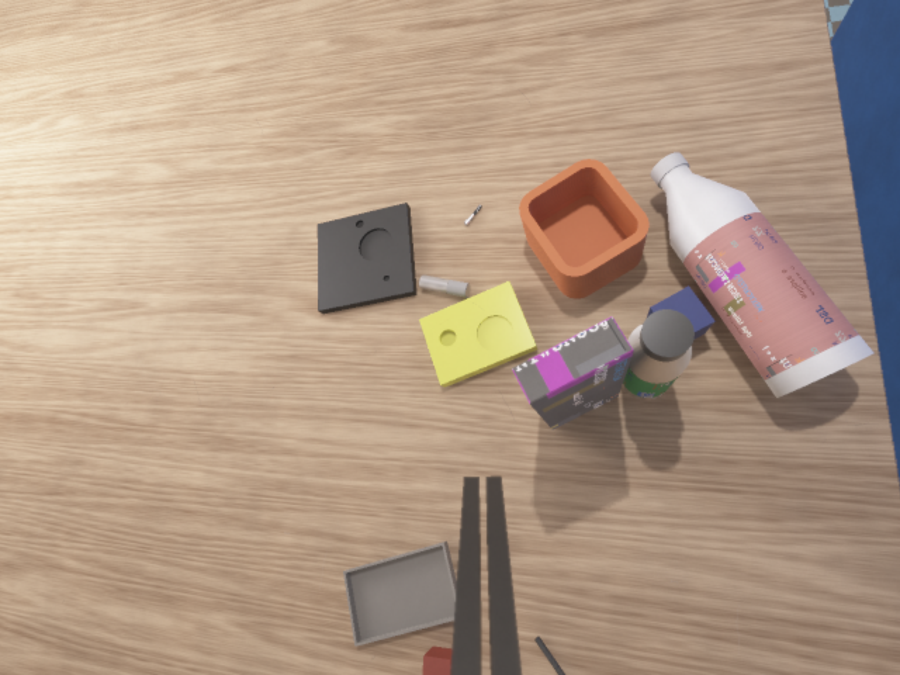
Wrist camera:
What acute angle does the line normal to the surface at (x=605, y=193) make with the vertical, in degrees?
89
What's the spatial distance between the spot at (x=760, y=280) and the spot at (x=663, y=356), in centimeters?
12.7
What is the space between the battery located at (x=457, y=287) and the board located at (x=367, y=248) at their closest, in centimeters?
0.6
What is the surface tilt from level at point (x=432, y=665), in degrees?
1
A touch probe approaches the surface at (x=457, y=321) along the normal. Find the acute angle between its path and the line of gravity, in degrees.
0
